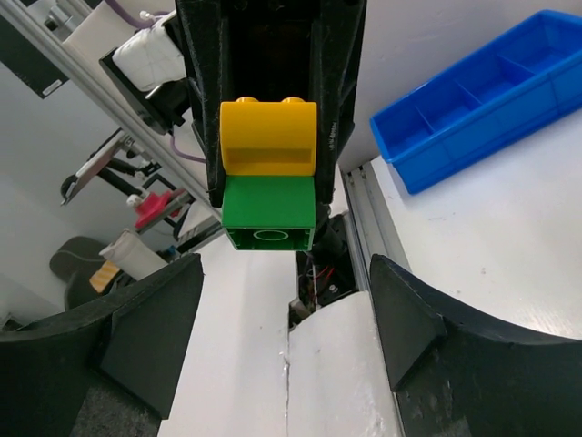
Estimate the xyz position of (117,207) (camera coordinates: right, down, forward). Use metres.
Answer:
(-1.340, -0.066, 2.625)

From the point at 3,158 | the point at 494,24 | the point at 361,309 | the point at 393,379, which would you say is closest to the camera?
the point at 393,379

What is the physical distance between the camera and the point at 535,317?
1.200 ft

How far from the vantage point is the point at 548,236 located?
41.7cm

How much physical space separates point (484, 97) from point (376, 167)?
23.9 centimetres

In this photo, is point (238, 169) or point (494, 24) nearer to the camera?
point (238, 169)

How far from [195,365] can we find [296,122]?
2.134 ft

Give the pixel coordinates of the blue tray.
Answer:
(481, 99)

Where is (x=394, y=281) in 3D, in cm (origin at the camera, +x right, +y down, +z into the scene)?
(3.0, 2.1, 11.1)

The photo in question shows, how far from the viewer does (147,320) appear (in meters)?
0.096

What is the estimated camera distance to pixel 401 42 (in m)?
0.699

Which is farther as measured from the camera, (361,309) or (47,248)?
(47,248)

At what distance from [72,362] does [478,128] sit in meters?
0.591

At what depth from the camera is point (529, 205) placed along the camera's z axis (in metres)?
0.462

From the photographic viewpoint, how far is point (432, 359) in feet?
0.261

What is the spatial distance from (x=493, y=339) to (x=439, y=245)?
1.558 ft

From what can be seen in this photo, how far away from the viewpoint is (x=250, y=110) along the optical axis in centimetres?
11.7

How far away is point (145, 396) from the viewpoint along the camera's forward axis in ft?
0.312

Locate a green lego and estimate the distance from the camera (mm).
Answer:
(270, 214), 119 mm
